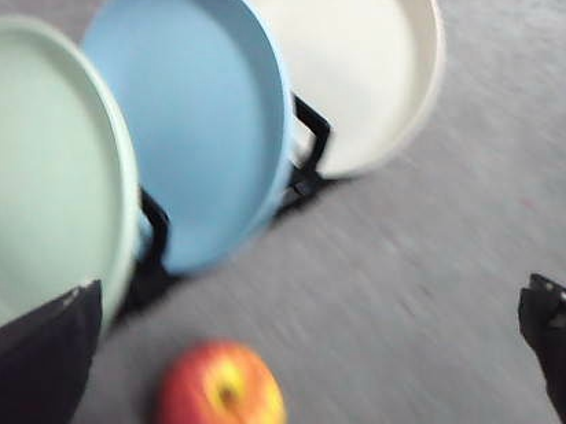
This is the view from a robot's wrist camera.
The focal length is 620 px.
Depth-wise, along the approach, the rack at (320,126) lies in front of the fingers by thirty-seven centimetres.
